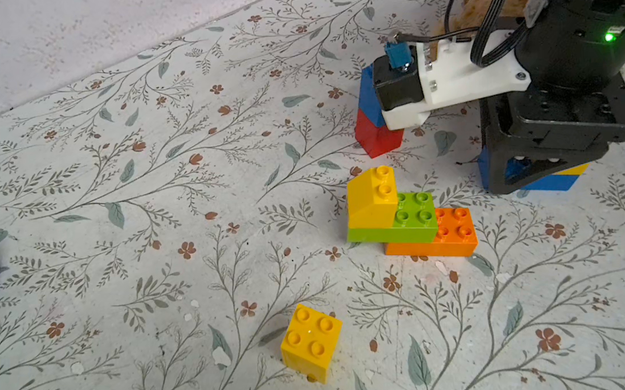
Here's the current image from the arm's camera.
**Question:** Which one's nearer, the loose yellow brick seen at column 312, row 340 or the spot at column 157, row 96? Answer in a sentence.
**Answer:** Out of the loose yellow brick seen at column 312, row 340 and the spot at column 157, row 96, closest to the camera is the loose yellow brick seen at column 312, row 340.

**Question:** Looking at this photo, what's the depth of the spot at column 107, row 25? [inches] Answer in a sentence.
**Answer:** From the viewpoint of this photo, the spot at column 107, row 25 is 19.5 inches away.

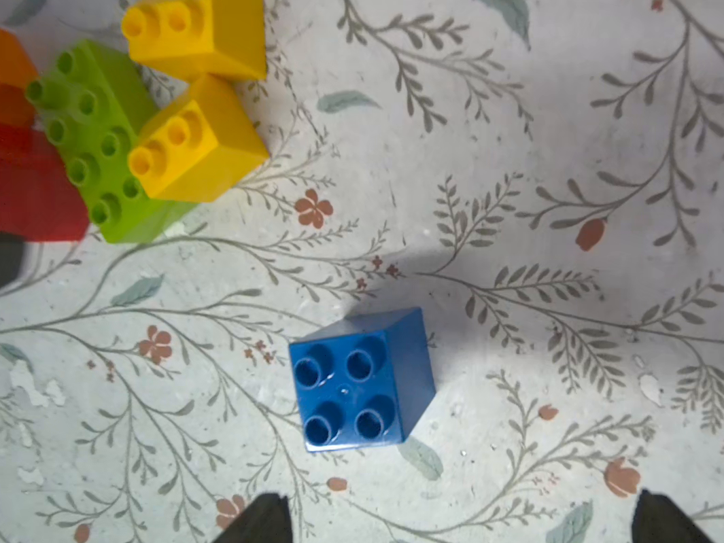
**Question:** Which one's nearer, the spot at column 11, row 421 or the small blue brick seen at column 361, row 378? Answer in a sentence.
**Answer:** Out of the spot at column 11, row 421 and the small blue brick seen at column 361, row 378, closest to the camera is the small blue brick seen at column 361, row 378.

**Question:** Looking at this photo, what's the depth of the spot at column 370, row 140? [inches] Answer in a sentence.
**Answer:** From the viewpoint of this photo, the spot at column 370, row 140 is 6.7 inches away.

